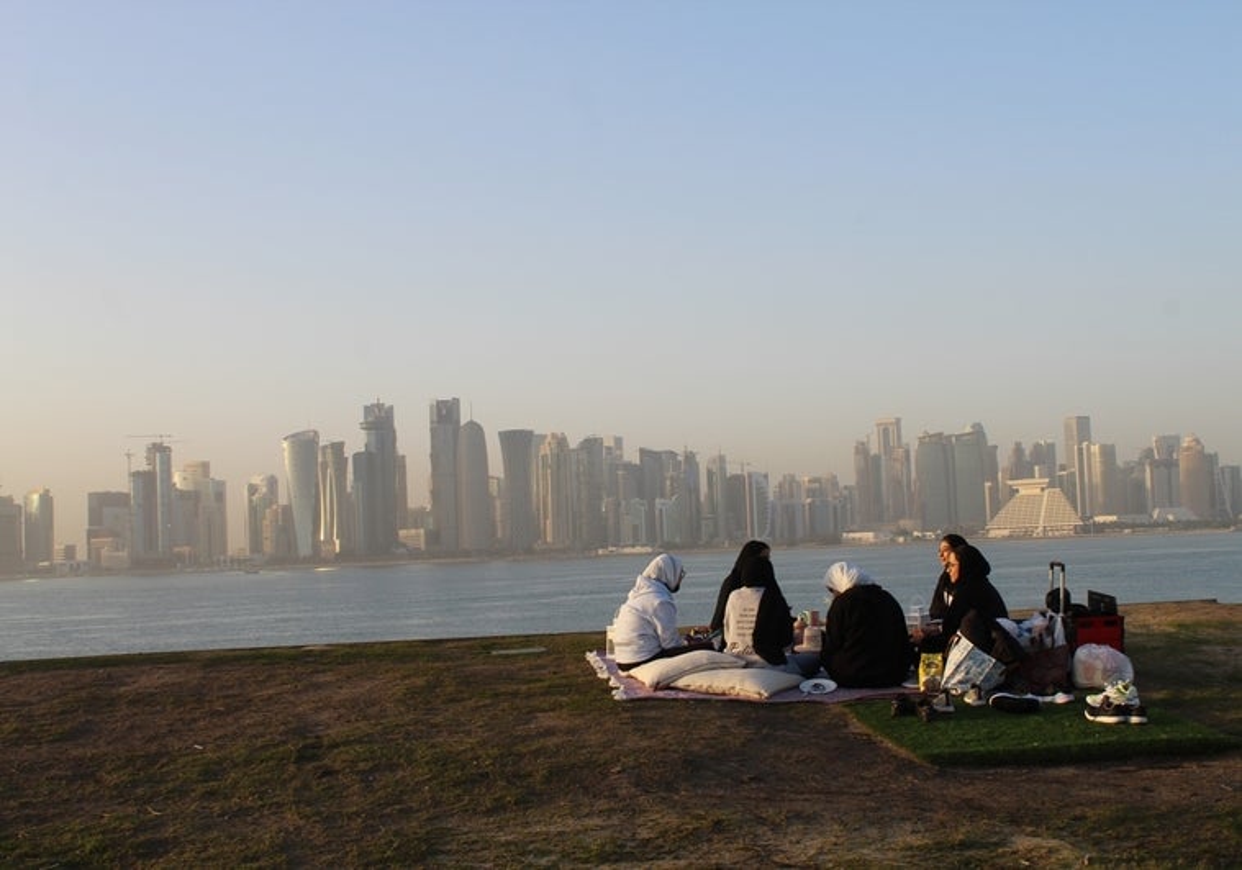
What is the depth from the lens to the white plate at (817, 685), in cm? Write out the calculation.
Edges: (798, 686), (837, 686)
Real span parallel to the image plane ≈ 29.6 cm
Apparent span = 837 − 798 = 39 px
Focal length ≈ 1260 px
Depth = focal length × real span / apparent span = 1260 × 29.6 / 39 = 956.3 cm
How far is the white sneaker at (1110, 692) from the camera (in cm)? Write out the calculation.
Edges: (1085, 698), (1140, 698)
Real span parallel to the image plane ≈ 35.3 cm
Apparent span = 1140 − 1085 = 55 px
Depth = focal length × real span / apparent span = 1260 × 35.3 / 55 = 808.7 cm
